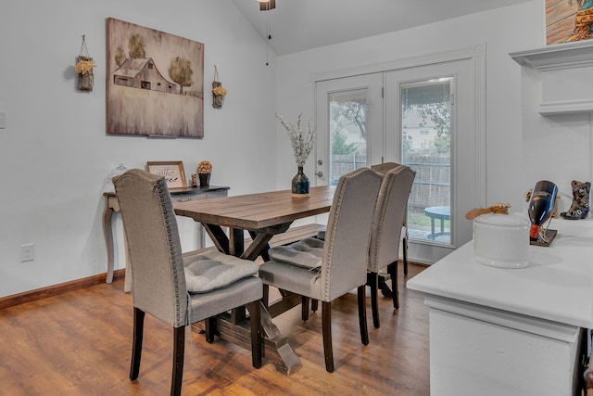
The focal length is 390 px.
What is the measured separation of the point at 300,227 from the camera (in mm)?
4031

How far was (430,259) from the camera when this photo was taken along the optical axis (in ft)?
12.9

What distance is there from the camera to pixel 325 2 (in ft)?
13.2

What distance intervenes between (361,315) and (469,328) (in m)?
1.52

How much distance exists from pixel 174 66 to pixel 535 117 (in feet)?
10.7

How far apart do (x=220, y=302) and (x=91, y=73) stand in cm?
244

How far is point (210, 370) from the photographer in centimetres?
200

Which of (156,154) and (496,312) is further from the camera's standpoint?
(156,154)

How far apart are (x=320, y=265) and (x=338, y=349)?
532mm

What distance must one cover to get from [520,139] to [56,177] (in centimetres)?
384

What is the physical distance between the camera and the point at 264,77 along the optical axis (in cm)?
486

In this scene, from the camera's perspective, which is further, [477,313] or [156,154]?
[156,154]

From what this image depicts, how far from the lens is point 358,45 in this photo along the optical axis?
14.0ft

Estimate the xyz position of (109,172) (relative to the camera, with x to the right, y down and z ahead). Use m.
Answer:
(-1.63, -0.22, 3.42)

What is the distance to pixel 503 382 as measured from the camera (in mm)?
722

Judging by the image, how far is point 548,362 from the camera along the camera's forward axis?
677 millimetres

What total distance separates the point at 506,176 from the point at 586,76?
2.31 m

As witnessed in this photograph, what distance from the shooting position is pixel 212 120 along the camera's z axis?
4.25m

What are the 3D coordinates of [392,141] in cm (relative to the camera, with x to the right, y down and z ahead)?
(99, -59, 405)

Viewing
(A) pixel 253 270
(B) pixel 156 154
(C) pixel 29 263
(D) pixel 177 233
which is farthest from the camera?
(B) pixel 156 154

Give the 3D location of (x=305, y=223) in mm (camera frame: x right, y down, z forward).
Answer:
(114, 335, 5051)

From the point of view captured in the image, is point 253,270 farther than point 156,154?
No

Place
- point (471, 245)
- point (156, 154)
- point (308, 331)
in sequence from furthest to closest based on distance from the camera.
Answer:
point (156, 154) → point (308, 331) → point (471, 245)
